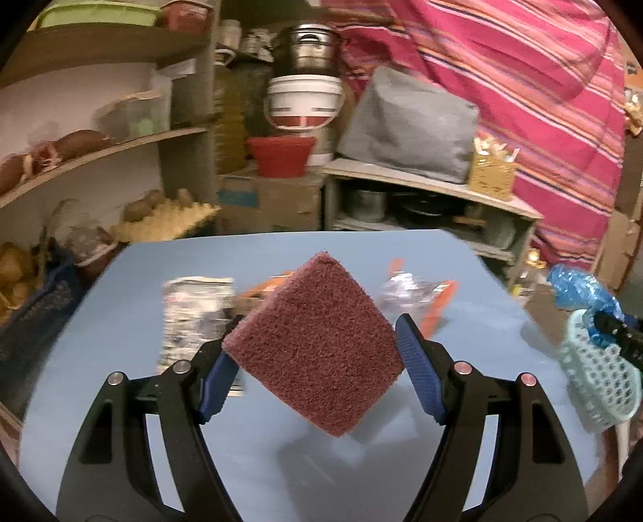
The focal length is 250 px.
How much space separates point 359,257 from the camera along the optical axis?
414 millimetres

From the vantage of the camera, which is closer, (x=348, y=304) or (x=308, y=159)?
(x=348, y=304)

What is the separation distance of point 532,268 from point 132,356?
4.462ft

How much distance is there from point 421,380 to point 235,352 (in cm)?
6.7

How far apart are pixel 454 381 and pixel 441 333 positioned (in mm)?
243

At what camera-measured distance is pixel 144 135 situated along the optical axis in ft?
1.535

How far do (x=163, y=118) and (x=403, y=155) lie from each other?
0.768 m

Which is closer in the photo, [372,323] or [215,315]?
[372,323]

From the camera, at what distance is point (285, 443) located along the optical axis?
16.5 cm

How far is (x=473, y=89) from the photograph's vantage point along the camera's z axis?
72.4 cm

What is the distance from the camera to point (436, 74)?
0.778 m

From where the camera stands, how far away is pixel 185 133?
552mm

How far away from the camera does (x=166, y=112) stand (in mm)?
513

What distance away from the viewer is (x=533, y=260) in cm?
83.2

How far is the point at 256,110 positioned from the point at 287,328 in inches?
43.09

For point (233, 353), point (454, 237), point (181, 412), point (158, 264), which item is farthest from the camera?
point (454, 237)

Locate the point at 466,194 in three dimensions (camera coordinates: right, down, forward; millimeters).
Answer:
(447, -191, 657)

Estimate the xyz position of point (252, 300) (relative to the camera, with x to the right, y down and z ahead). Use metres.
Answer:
(-0.074, 0.048, 0.257)

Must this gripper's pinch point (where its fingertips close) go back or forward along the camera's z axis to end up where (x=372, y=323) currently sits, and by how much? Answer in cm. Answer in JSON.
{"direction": "back", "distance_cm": 2.7}

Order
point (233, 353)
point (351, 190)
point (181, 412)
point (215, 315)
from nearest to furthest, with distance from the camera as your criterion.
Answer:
point (181, 412) → point (233, 353) → point (215, 315) → point (351, 190)

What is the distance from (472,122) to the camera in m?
0.620

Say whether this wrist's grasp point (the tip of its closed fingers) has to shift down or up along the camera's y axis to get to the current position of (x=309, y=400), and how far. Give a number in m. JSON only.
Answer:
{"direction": "down", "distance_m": 0.024}

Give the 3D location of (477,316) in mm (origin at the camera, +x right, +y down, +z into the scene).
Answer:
(221, 85, 294)

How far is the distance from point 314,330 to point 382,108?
2.773 feet

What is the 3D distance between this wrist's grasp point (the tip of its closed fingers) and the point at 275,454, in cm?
13.8

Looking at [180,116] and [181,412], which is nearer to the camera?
[181,412]

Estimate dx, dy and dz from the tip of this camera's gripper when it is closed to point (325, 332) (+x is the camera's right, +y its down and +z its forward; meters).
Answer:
(0.002, -0.004, -0.034)
